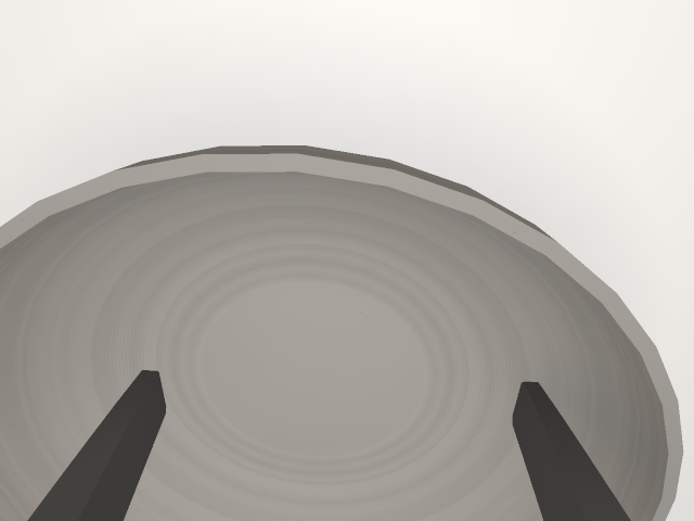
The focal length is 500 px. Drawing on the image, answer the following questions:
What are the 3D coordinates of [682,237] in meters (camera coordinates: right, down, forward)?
(0.091, -0.006, 0.137)

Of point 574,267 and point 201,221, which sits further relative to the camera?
point 201,221

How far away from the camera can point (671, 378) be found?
0.16m

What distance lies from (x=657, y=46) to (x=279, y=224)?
0.321 feet

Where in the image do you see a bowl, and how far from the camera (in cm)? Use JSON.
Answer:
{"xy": [317, 343], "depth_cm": 15.6}

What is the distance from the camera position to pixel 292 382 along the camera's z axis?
165mm

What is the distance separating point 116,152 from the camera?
0.13m

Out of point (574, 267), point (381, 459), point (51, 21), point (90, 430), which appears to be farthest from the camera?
point (381, 459)

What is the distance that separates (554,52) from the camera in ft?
0.38

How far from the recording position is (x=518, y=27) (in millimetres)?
114

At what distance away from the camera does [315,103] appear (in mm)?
125

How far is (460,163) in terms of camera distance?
0.13 m

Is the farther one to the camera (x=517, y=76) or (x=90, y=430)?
(x=90, y=430)

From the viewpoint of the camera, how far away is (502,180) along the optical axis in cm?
13.2

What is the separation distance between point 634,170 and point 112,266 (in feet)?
0.45

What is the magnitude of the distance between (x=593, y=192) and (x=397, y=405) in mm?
89

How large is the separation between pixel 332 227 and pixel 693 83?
0.09m

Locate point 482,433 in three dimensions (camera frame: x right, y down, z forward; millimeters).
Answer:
(44, 56, 164)
